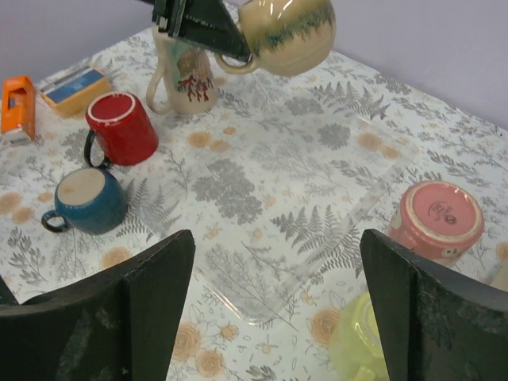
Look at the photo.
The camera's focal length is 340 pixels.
the pink mug at (x=435, y=228) left or right of hand:
Right
L/R of the green mug at (x=355, y=349) w.r.t. gripper:
Right
